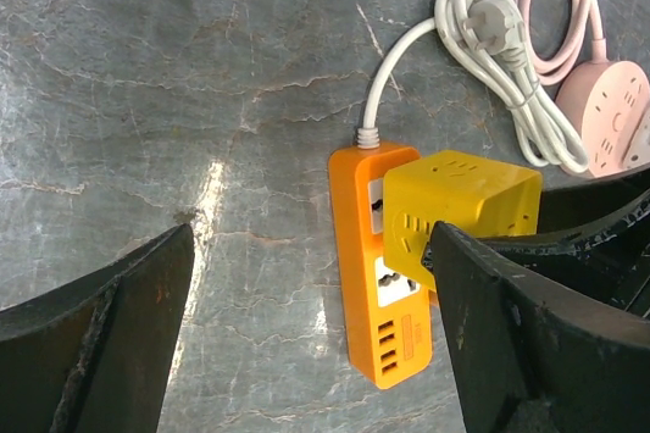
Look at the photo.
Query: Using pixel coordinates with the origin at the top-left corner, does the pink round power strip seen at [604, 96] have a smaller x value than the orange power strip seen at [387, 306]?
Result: no
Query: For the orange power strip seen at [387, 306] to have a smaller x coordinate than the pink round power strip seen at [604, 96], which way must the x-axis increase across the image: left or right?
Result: right
